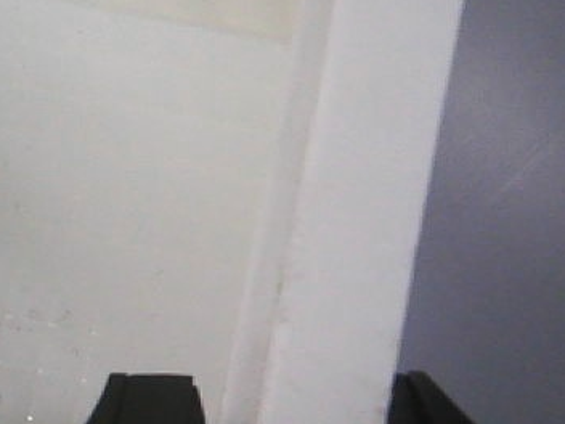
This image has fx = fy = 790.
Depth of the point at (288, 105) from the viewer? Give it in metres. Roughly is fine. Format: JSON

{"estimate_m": 0.12}

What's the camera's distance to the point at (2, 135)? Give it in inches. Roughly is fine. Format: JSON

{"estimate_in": 13}

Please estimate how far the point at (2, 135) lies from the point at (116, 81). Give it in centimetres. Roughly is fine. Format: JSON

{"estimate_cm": 5}

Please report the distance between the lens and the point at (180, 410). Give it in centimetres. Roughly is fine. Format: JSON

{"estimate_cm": 10}

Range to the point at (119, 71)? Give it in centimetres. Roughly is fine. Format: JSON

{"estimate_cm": 32}

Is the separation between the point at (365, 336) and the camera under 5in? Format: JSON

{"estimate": true}

